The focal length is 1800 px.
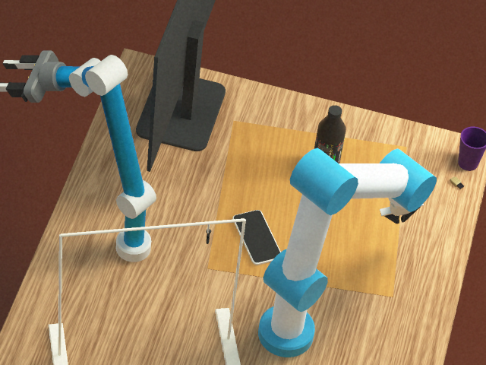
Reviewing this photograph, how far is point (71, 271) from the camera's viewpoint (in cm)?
390.5

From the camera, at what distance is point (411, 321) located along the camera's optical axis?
3.897m

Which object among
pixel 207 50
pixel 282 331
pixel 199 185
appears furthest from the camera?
pixel 207 50

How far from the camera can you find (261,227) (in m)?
4.015

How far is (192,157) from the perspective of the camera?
414.2cm

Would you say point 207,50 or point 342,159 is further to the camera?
point 207,50

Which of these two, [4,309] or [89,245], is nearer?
[89,245]

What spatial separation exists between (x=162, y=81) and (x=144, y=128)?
371 mm

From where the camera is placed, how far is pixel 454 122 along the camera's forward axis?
553.9 centimetres

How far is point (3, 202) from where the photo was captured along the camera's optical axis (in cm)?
519.0

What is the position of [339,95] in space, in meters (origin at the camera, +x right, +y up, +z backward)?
(0.299, 0.269, -5.569)

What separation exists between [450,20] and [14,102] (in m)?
1.441

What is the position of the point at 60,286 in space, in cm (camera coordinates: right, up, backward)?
(-36.1, -20.5, -356.3)

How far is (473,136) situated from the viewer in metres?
4.169

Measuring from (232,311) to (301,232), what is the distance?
28.1cm

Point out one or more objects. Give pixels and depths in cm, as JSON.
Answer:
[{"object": "cup", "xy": [471, 147], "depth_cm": 411.0}, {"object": "bottle", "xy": [331, 134], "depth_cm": 402.2}]

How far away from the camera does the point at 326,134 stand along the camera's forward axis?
4.026m

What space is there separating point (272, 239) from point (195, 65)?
1.418 feet
